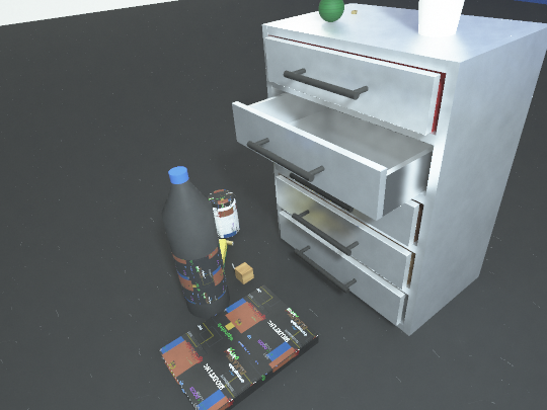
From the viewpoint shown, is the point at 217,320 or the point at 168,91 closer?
the point at 217,320

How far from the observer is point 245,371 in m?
0.675

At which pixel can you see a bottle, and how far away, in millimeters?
[194,246], 695 millimeters

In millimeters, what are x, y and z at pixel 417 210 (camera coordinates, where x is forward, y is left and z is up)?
(593, -211, -7)

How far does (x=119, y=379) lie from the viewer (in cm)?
70.3

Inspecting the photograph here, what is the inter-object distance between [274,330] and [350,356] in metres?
0.142

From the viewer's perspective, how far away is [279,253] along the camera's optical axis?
93.9cm

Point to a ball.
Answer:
(331, 7)

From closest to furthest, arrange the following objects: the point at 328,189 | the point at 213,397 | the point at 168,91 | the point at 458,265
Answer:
1. the point at 328,189
2. the point at 213,397
3. the point at 458,265
4. the point at 168,91

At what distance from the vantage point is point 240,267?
0.869m

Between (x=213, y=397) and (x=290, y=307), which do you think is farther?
(x=290, y=307)

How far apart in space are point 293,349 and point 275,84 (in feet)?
1.572

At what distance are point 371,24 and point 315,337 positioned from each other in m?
0.536

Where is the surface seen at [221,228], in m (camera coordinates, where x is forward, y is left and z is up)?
(0.975, 0.126, -0.056)

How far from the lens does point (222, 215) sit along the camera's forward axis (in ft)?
3.123

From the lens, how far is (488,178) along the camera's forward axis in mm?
650

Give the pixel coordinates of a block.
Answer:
[244,272]

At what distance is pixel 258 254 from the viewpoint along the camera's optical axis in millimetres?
942

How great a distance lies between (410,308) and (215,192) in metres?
0.511

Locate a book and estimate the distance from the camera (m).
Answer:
(236, 352), 0.704 m

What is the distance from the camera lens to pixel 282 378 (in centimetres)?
68.4
